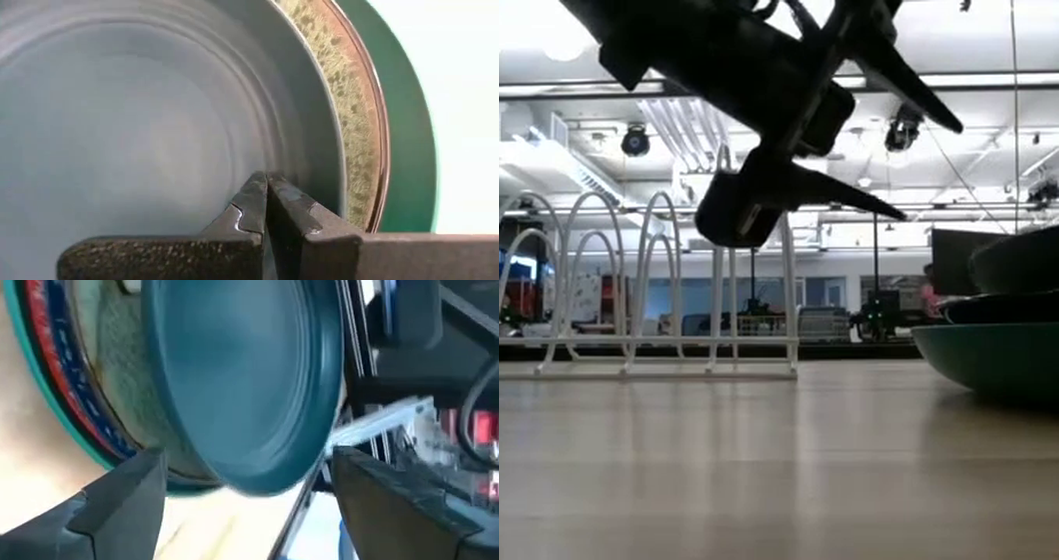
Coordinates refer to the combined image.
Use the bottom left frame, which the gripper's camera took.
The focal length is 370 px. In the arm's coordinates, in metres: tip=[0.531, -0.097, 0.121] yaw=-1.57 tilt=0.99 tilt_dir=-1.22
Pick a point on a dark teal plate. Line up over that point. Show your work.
Dark teal plate: at (237, 335)
Where the gripper would land: (93, 435)
Error right in the picture ≈ 0.097 m
Error up in the picture ≈ 0.048 m
Picture right, in the arm's axes = (cos(yaw), sin(yaw)) = (cos(-1.57), sin(-1.57)) = (0.001, -1.000)
Picture up, in the arm's axes = (-sin(yaw), cos(yaw)) = (1.000, 0.001)
Move = error right × picture right + error up × picture up = 0.097 × (0.001, -1.000) + 0.048 × (1.000, 0.001) = (0.048, -0.097) m
Target = tip + move = (0.531, -0.097) + (0.048, -0.097) = (0.579, -0.194) m
Length of the move = √(0.048² + (-0.097)²) = 0.108 m
Lined up before the move (within 0.02 m)? 0.108 ≥ 0.02, so no
